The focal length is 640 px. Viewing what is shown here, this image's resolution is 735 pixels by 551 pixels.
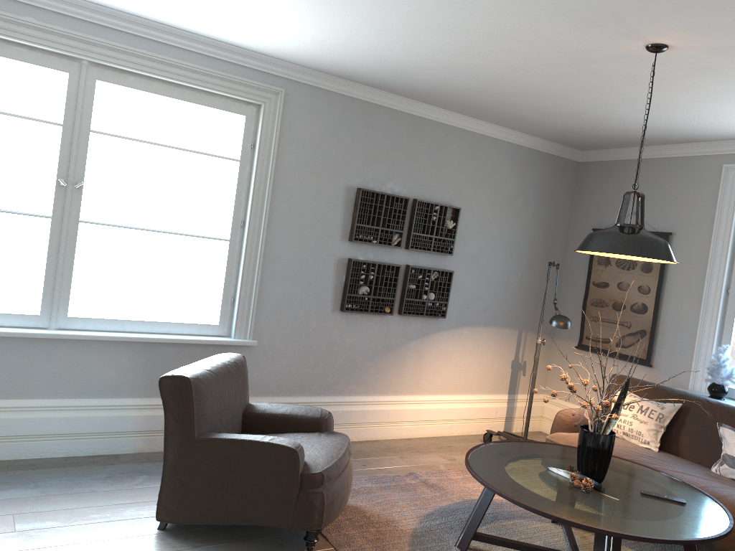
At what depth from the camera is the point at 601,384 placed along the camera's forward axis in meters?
5.73

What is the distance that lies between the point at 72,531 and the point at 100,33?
2806 millimetres

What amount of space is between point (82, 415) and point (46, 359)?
413 mm

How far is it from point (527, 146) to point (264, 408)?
3.49 meters

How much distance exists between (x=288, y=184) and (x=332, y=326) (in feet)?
3.74

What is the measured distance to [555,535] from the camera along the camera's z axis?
3.73 m

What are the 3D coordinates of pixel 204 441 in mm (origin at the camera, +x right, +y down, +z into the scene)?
(-790, 827, 3092)

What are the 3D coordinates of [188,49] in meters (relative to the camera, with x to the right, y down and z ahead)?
(-1.16, -1.44, 4.11)

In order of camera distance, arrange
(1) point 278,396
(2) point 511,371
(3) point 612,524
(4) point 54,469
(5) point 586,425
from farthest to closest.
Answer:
(2) point 511,371 > (1) point 278,396 > (4) point 54,469 > (5) point 586,425 > (3) point 612,524

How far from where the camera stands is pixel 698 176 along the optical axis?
5.16 m

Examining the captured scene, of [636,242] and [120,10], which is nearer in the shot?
[636,242]

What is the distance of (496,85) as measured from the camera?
4.28m

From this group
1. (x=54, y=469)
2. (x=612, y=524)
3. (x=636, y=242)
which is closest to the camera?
(x=612, y=524)

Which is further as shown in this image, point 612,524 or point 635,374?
point 635,374

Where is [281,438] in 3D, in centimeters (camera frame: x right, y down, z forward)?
(-42, 82, 312)

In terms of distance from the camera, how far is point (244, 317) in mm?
4495

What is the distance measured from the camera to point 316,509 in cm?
304

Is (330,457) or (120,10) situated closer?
(330,457)

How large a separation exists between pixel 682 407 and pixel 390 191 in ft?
8.68

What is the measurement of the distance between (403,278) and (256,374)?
143cm

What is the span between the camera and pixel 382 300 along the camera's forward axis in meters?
5.10

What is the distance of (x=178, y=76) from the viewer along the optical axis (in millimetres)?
4096

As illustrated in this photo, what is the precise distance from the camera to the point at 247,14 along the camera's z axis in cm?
357
